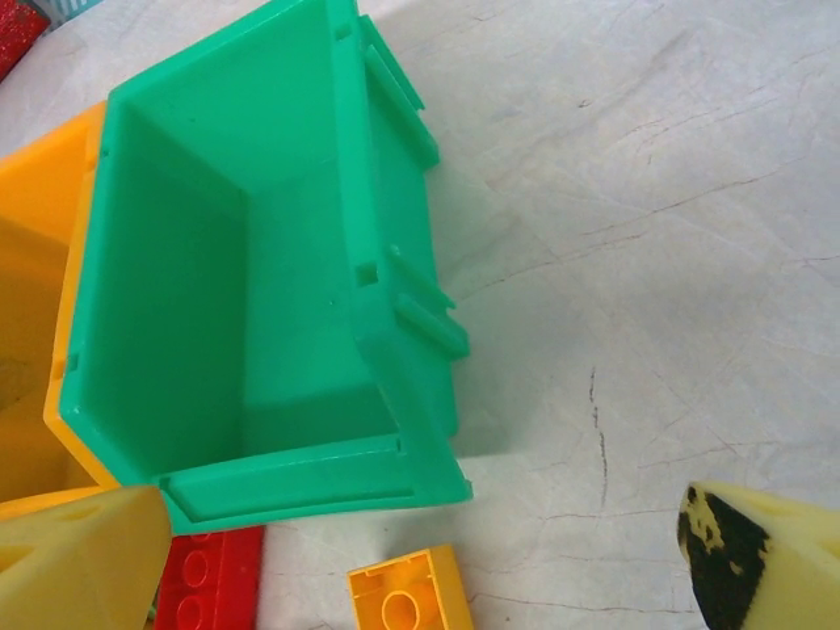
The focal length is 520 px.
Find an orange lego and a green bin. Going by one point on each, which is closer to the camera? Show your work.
Orange lego: at (412, 591), depth ≈ 16.0 cm
Green bin: at (267, 341), depth ≈ 24.0 cm
Depths: 16.0 < 24.0
Answer: orange lego
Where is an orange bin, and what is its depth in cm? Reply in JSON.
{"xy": [45, 177], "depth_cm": 25.2}
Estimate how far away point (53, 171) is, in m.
0.248
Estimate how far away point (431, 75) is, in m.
0.251
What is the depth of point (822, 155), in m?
0.167
